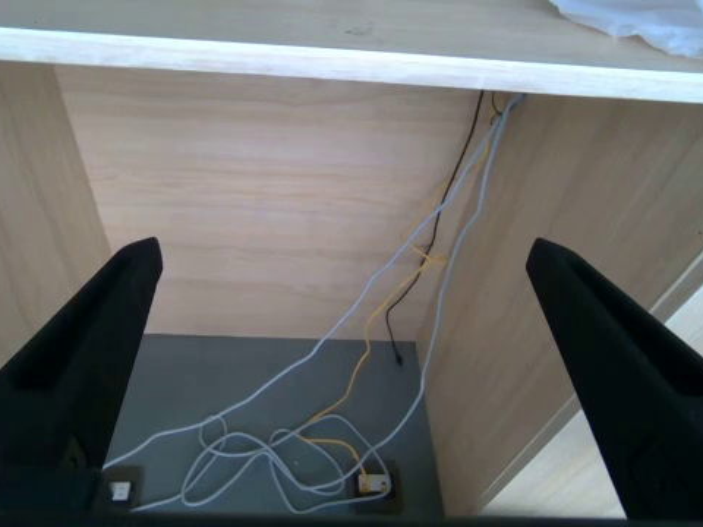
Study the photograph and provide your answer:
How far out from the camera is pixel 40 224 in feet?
2.357

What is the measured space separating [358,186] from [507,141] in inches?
10.69

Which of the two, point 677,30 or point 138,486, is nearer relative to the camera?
point 677,30

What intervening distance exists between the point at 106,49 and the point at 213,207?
69.2 cm

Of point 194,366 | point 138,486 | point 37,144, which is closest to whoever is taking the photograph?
point 37,144

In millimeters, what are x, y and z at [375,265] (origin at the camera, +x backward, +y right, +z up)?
(-1098, 53, -7)

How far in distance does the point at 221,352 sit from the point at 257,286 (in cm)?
21.2

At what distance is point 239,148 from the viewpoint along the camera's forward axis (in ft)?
2.842

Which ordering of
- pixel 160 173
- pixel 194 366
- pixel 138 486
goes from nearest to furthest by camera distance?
1. pixel 160 173
2. pixel 138 486
3. pixel 194 366

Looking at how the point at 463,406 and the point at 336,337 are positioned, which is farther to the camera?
the point at 336,337

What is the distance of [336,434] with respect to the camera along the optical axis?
1.103 meters

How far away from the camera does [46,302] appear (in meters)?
0.740

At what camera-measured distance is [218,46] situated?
27.5 cm

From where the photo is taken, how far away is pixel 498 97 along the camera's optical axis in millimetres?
817

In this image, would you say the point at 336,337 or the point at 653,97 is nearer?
the point at 653,97

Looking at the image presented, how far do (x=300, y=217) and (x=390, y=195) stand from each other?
18.1cm

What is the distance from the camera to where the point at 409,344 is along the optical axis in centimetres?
127.7

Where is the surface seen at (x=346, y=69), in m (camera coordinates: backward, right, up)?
(-0.290, -0.003, 0.112)

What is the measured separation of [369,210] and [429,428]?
0.531 meters

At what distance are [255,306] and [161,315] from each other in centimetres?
23.2

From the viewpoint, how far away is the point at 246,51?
27.8 cm

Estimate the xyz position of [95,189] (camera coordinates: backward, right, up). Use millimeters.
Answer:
(-901, -482, 139)

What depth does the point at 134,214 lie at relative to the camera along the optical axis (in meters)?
0.947
